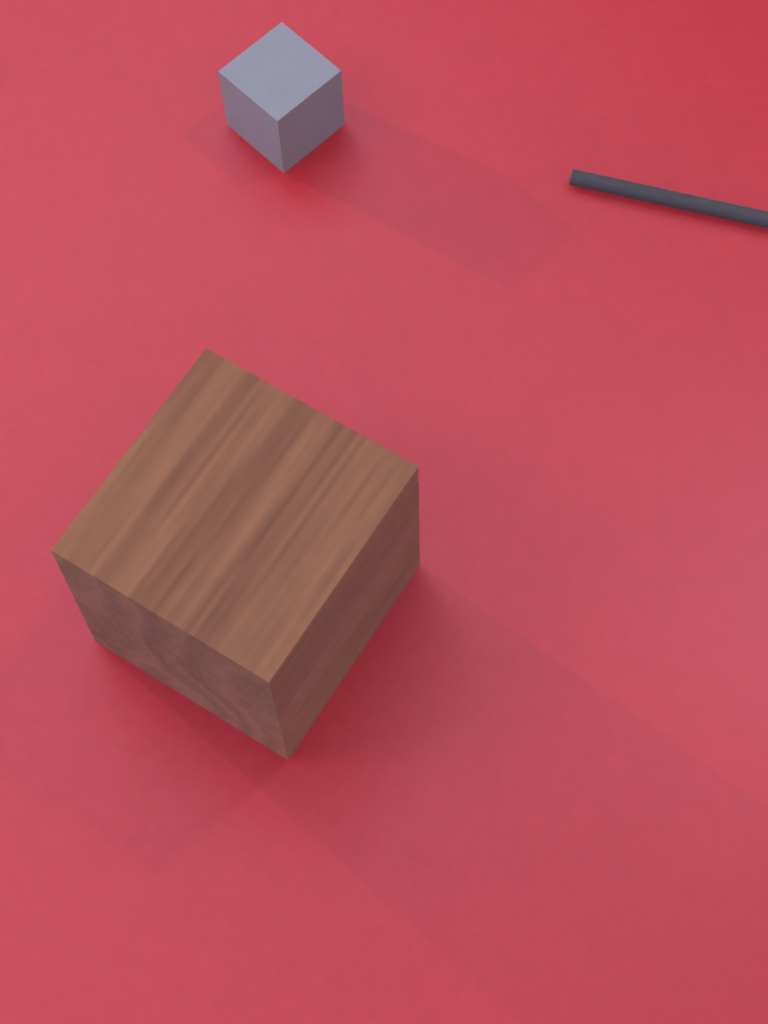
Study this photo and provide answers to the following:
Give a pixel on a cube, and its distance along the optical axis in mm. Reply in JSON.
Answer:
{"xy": [282, 97], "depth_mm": 481}

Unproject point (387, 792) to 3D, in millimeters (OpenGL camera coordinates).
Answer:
(1, -67, -425)

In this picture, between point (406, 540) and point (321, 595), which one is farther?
point (406, 540)

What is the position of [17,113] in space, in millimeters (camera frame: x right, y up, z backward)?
(-105, 114, -510)

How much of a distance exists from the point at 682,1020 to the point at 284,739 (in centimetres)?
11.0

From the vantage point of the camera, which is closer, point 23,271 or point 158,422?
point 158,422

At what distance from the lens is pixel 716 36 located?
516mm

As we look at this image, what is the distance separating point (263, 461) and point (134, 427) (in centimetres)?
7.9

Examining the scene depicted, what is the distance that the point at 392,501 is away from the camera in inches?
15.52

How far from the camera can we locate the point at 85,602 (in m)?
0.414

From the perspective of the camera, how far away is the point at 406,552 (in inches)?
16.89

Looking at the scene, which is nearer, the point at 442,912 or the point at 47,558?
the point at 442,912

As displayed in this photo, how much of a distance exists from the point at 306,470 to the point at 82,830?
10.4 cm

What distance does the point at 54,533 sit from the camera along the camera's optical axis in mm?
455

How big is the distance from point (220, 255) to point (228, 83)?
0.046 metres

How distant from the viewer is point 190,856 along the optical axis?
0.420 m

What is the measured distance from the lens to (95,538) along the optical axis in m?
0.392

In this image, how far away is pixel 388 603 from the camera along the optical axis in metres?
0.439
